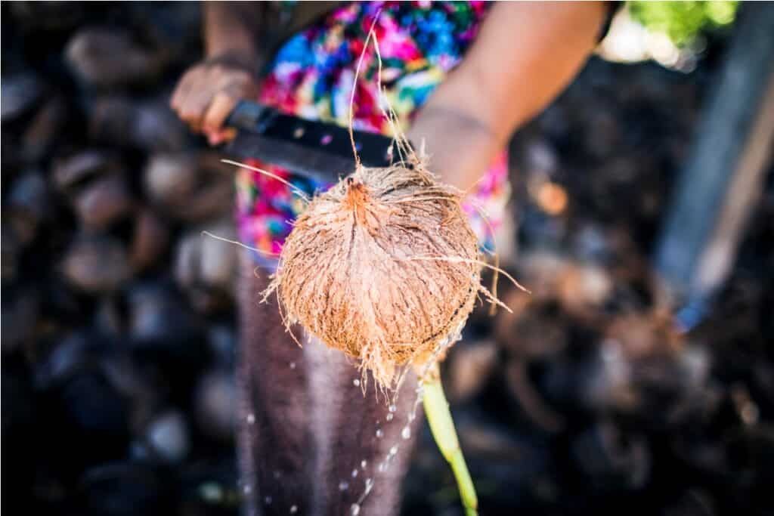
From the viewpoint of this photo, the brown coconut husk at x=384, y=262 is 44.2 centimeters away.
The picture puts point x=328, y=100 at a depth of 62.0 centimeters.
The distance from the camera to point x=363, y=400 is 56.5 centimeters.
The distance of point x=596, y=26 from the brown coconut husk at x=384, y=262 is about 26.7 centimeters.
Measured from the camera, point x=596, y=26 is 52.8 centimeters away.
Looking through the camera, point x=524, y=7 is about 50.3 centimeters away.
